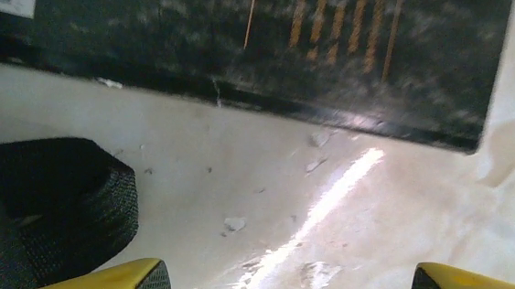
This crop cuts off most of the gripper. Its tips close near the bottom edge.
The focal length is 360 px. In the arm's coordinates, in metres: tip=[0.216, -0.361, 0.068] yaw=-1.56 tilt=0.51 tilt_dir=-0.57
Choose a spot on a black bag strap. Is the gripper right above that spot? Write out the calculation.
Black bag strap: pixel (68, 195)
Spot straight below the gripper: (251, 230)
Error right in the image ~ -0.062 m
Error up in the image ~ 0.018 m
Image right, in the arm's axes = (cos(yaw), sin(yaw)) = (cos(-1.56), sin(-1.56)) = (0.011, -1.000)
Image up, in the arm's axes = (-sin(yaw), cos(yaw)) = (1.000, 0.011)
Move = error right * image right + error up * image up = -0.062 * (0.011, -1.000) + 0.018 * (1.000, 0.011) = (0.017, 0.062) m
New position = tip + move = (0.216, -0.361) + (0.017, 0.062) = (0.233, -0.299) m
Distance to move = sqrt(0.017**2 + 0.062**2) = 0.064 m
Lined up (within 0.02 m)? 0.064 >= 0.02, so no
